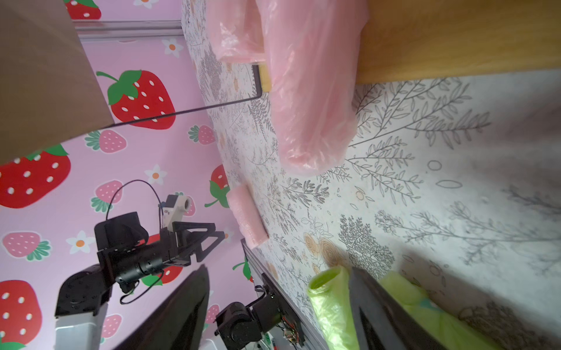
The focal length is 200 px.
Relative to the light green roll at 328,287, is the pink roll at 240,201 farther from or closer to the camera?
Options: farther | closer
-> farther
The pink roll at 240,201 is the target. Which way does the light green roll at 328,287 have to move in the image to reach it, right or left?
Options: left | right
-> left
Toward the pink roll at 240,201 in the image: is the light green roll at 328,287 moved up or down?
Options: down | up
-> up
